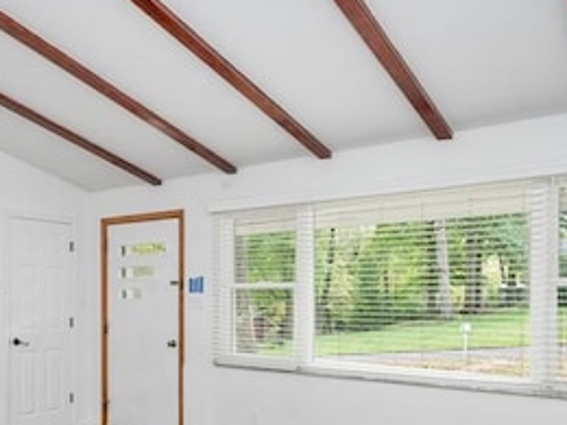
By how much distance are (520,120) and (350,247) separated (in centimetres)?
132

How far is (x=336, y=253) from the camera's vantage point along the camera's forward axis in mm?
4707

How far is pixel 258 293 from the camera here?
197 inches

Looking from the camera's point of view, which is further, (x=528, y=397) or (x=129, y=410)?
(x=129, y=410)

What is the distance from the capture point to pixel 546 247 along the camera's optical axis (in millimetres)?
3963

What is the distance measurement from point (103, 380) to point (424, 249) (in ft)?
10.8

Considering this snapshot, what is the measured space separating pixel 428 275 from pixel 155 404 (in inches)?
105

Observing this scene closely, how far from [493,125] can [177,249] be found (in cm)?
265

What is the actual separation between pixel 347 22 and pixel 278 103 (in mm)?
880

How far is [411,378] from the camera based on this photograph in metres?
4.22

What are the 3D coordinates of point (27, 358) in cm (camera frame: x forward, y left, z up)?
(513, 237, -134)

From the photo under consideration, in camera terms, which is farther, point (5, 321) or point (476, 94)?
point (5, 321)

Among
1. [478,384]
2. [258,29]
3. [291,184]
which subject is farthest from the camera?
[291,184]

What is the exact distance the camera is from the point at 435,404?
4111 mm

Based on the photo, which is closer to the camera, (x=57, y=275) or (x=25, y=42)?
(x=25, y=42)

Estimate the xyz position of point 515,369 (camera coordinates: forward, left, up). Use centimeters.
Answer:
(398, -140, -100)

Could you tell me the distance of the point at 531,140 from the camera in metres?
4.08

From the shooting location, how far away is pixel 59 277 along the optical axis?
562 cm

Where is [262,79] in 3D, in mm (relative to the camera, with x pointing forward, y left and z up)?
(3747, 158, 755)

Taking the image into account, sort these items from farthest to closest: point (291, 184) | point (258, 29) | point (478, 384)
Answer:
point (291, 184) → point (478, 384) → point (258, 29)

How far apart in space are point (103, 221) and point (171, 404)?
1.94 metres

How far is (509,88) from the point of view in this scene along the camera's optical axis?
375cm

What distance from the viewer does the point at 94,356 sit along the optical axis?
568cm
